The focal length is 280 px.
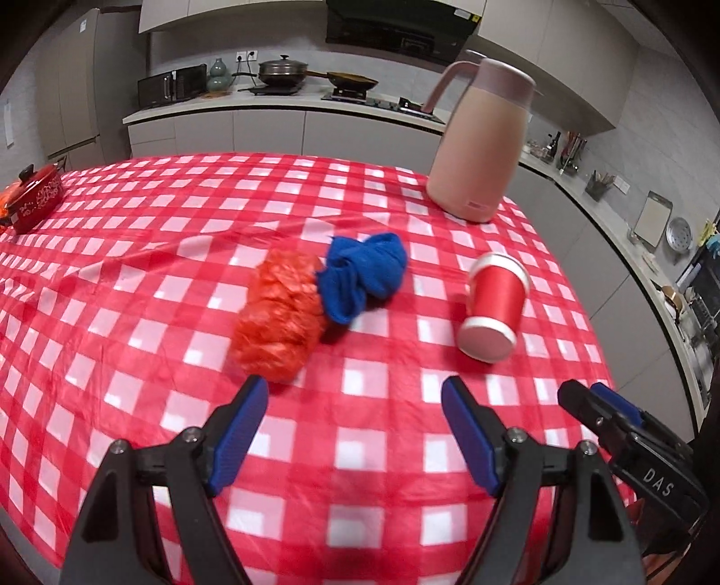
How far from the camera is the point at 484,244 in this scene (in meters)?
0.353

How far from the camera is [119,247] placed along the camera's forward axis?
24.3 centimetres

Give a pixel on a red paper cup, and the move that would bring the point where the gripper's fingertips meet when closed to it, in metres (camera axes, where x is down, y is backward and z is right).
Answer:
[493, 308], offset (-0.033, -0.067, 0.114)

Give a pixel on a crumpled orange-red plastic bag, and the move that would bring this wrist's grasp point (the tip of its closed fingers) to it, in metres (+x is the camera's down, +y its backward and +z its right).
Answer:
(279, 320), offset (-0.026, -0.041, -0.045)

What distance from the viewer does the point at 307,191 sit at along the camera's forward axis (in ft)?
1.193

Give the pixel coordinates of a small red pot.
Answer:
(34,200)

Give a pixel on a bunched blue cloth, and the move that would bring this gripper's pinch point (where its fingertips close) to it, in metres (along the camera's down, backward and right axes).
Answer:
(365, 277), offset (-0.058, -0.089, 0.012)

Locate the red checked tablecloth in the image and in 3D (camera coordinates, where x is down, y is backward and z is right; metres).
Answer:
(135, 252), at (-0.057, -0.222, -0.228)

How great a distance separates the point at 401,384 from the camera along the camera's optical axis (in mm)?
201

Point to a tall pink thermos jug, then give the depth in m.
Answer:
(479, 140), 0.292 m

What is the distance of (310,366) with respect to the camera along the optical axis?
19.9 centimetres

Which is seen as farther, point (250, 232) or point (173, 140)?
point (173, 140)

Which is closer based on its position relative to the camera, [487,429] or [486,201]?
[487,429]

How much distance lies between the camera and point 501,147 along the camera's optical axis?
11.33 inches

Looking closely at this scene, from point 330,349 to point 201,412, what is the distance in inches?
4.33

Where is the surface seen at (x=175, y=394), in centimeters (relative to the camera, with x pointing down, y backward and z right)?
(6.4, -16.4, -12.8)

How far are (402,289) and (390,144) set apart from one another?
140.7cm

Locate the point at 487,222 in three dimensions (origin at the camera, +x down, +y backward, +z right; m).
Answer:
(-0.140, -0.401, 0.227)

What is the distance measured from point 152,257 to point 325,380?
0.720ft

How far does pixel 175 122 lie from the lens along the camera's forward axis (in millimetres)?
1154

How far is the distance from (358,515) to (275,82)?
6.320 ft

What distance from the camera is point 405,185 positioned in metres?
0.431

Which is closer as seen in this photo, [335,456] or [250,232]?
[335,456]
